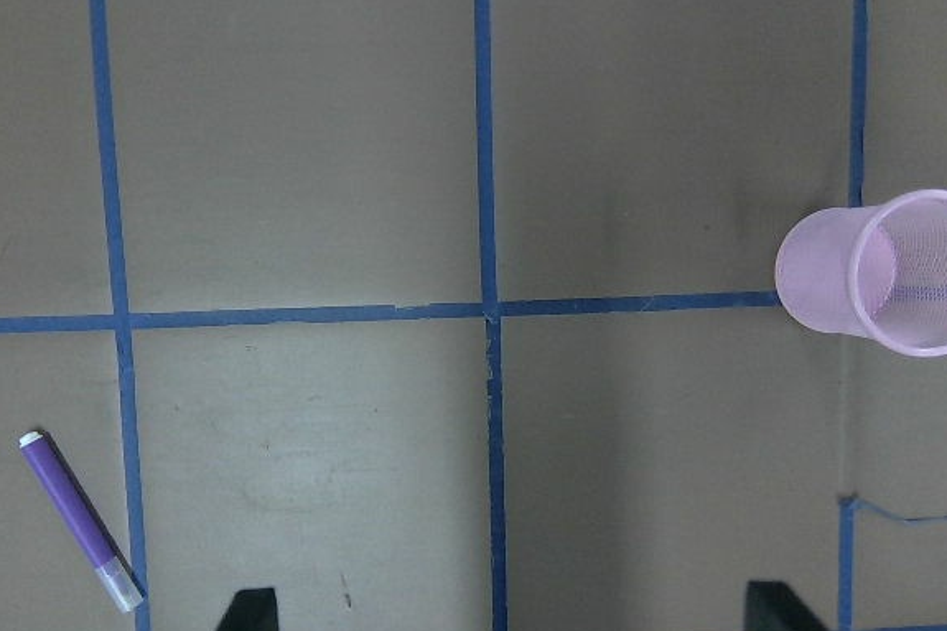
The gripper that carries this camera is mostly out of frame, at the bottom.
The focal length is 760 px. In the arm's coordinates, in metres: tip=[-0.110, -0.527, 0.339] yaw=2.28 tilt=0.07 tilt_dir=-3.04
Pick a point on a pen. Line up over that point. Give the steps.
Pen: pixel (35, 447)
Going straight down, the gripper lands at: (449, 386)
Error right in the picture ≈ -0.272 m
Error up in the picture ≈ -0.031 m
Picture right, in the arm's axes = (cos(yaw), sin(yaw)) = (cos(2.28), sin(2.28)) = (-0.651, 0.759)
Picture up, in the arm's axes = (-sin(yaw), cos(yaw)) = (-0.759, -0.651)
Move = error right × picture right + error up × picture up = -0.272 × (-0.651, 0.759) + (-0.031) × (-0.759, -0.651) = (0.201, -0.186) m
New position = tip + move = (-0.110, -0.527) + (0.201, -0.186) = (0.091, -0.713) m
Length of the move = √(0.201² + (-0.186)²) = 0.274 m
Lined up to begin with (within 0.02 m)? 0.274 ≥ 0.02, so no
